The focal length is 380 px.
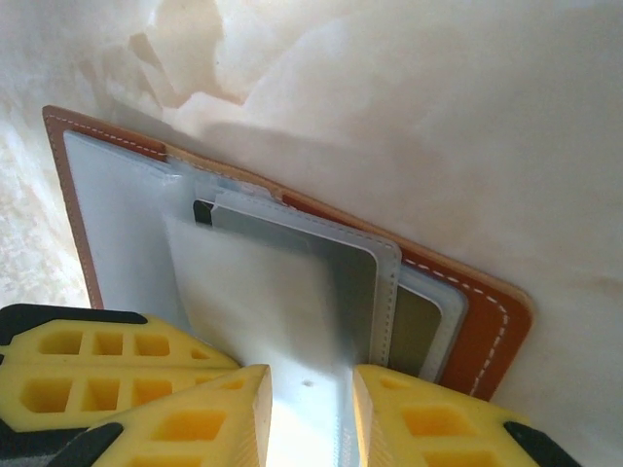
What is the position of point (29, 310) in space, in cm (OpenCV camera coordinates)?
(-8.3, 2.2, 11.2)

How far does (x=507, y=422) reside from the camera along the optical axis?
2.46 inches

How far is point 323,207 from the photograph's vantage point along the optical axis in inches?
3.43

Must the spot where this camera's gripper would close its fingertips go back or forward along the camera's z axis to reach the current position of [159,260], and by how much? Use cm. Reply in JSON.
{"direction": "forward", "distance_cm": 3.4}

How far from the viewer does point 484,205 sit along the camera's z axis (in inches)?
2.63

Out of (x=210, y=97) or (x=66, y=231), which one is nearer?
(x=210, y=97)

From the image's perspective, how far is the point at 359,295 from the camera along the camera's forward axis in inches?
3.29

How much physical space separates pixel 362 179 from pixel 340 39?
0.088ft

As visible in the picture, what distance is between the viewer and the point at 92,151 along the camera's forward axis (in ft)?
0.401

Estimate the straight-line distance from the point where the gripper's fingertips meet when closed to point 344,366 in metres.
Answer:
0.008

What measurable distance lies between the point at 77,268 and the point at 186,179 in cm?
15.7

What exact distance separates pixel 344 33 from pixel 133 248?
0.102 metres

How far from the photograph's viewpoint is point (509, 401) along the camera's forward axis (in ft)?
0.259

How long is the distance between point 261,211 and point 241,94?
0.028m

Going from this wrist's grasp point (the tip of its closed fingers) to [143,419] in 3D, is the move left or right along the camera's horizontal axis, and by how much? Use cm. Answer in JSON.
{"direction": "left", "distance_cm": 2.9}

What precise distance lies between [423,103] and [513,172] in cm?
1.9

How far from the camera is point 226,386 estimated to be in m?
0.078

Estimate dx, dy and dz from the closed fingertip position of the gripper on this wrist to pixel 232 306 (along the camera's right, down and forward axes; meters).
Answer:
(-0.023, -0.016, 0.016)

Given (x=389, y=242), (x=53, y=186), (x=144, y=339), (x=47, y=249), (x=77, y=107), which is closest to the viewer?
(x=389, y=242)

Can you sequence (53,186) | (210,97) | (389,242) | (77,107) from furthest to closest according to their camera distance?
1. (53,186)
2. (77,107)
3. (210,97)
4. (389,242)

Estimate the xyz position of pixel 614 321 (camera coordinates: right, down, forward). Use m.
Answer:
(0.049, 0.014, 0.061)

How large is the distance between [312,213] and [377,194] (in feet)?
0.053

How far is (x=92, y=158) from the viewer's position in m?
0.124

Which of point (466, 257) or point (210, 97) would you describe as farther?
point (210, 97)

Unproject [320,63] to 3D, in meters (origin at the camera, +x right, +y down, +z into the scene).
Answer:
(0.002, -0.034, 0.075)

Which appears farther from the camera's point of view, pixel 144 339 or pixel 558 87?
pixel 144 339

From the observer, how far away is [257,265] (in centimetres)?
9.7
